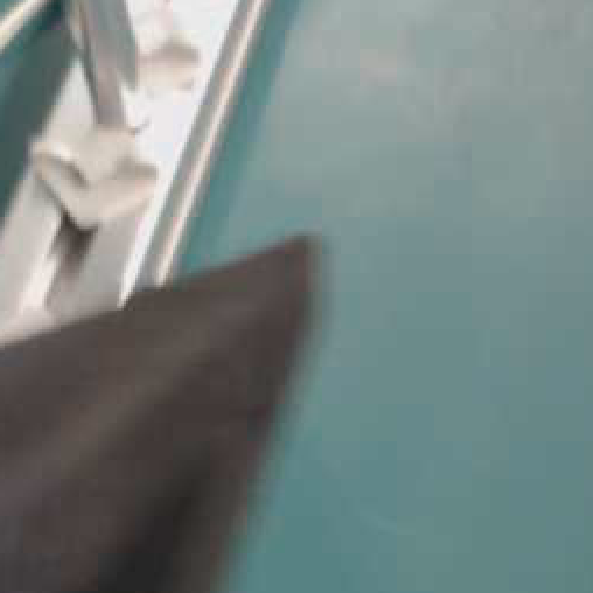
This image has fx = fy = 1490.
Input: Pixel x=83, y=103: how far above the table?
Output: It's 3.2 cm up.
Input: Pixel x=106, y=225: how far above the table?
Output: Its height is 3.1 cm.
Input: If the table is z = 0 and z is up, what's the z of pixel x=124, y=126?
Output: It's 3.5 cm up.
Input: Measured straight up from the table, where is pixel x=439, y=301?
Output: Its height is 0.0 cm.
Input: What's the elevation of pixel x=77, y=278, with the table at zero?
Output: Its height is 2.9 cm.
